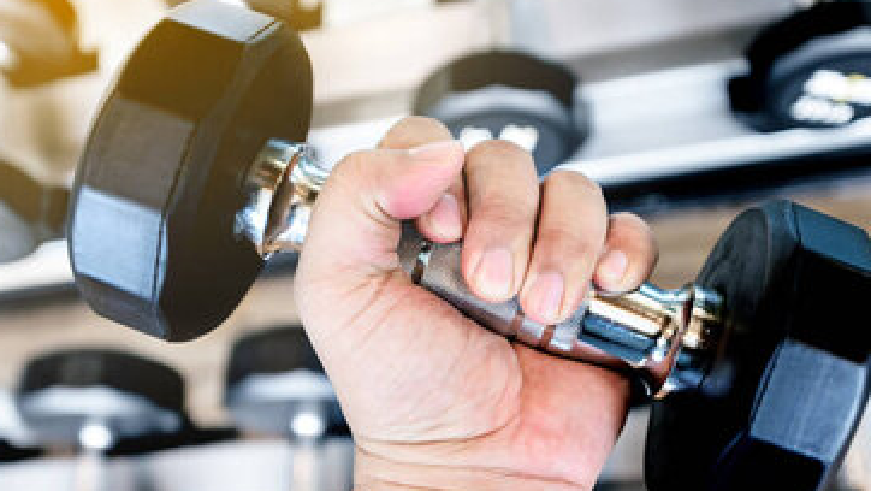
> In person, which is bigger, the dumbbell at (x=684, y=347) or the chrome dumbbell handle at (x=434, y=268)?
dumbbell
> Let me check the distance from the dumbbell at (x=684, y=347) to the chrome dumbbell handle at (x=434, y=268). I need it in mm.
75
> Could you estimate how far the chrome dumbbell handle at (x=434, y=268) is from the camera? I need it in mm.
323
